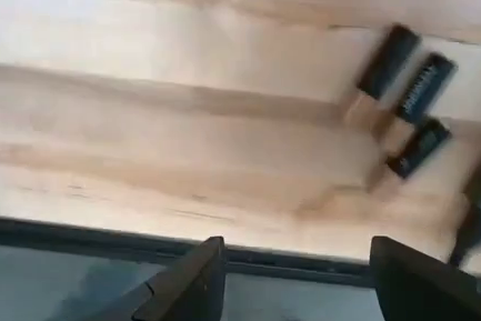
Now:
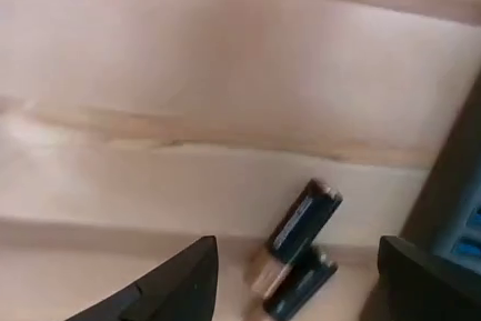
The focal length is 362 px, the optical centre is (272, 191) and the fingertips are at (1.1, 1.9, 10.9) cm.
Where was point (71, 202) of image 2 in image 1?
[249, 76]
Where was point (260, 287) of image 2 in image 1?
[389, 144]
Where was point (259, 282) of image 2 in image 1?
[389, 140]
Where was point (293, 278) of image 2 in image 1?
[416, 138]
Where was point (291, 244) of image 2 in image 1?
[417, 108]
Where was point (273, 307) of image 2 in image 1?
[397, 163]
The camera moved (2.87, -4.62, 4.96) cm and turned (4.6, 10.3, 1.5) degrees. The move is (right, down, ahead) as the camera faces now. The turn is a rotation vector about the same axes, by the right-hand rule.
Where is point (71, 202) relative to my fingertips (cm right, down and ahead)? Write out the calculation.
In image 1: (249, 76)
Lens distortion: small
With the camera's turn undone = (249, 76) rotated by (-4.6, -10.3, -1.5) degrees = (181, 106)
Shift in x = 181 - 71 = 110 px
Pixels from centre = 181 - 272 = -91 px
Depth = (focal length * move right - pixels from centre * move ahead) / shift = (362 * 2.87 - (-91) * 4.96) / 110 = (1038.94 - (-451.36)) / 110 = 1490.3 / 110 = 13.5 cm
Right of the camera = (x - centre x) * depth / focal length = (71 - 272) * 13.5 / 362 = -7.5 cm
Down from the camera = (y - centre y) * depth / focal length = (202 - 191) * 13.5 / 362 = 0.4 cm
From the fingertips = (right, down, depth) - fingertips = (-7.5, 0.4, 13.5) - (1.1, 1.9, 10.9) = (-8.6, -1.5, 2.6) cm
Would closing now pinch that exact spot? no
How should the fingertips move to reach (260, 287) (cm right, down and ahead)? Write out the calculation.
In image 1: (389, 144)
Lens distortion: small
With the camera's turn undone = (389, 144) rotated by (-4.6, -10.3, -1.5) degrees = (319, 173)
Shift in y = 173 - 287 = -114 px
Pixels from centre = 173 - 191 = -18 px
Depth = (focal length * move down - pixels from centre * move ahead) / shift = (362 * (-4.62) - (-18) * 4.96) / (-114) = (-1672.44 - (-89.28)) / (-114) = -1583.16 / (-114) = 13.9 cm
Right of the camera = (x - centre x) * depth / focal length = (260 - 272) * 13.9 / 362 = -0.5 cm
Down from the camera = (y - centre y) * depth / focal length = (287 - 191) * 13.9 / 362 = 3.7 cm
From the fingertips = (right, down, depth) - fingertips = (-0.5, 3.7, 13.9) - (1.1, 1.9, 10.9) = (-1.6, 1.8, 3.0) cm
Would closing now pinch that exact spot? no
